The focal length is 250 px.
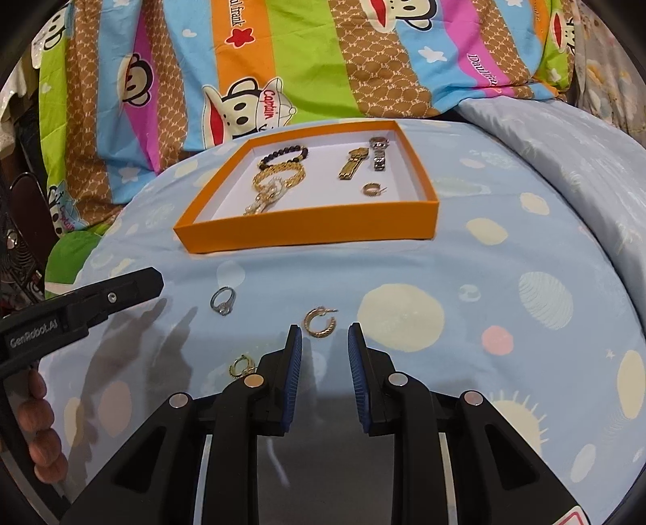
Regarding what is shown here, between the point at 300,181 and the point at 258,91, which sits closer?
the point at 300,181

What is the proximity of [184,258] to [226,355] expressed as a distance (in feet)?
0.38

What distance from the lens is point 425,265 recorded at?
0.15 metres

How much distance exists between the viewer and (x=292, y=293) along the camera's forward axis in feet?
0.52

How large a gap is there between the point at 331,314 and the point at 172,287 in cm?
14.0

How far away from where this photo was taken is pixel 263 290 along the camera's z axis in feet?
0.53

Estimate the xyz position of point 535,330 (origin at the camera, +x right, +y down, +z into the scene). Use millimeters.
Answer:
(124, 34, 105)

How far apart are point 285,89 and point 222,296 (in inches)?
18.37

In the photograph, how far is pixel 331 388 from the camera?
0.11 metres

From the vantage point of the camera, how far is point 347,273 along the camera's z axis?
15.9 cm

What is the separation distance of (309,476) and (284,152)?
0.35 m

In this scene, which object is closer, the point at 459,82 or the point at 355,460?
the point at 355,460

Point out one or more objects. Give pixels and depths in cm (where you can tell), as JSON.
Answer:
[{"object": "black bead bracelet", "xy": [283, 156]}, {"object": "blue planet-print sheet", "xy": [505, 263], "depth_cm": 14.0}]

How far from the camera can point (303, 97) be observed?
0.42 meters

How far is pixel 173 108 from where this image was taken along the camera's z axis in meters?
0.46

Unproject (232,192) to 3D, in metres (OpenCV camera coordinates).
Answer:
(-0.107, -0.093, 0.268)

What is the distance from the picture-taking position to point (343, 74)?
1.298ft

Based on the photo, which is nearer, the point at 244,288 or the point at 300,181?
the point at 244,288
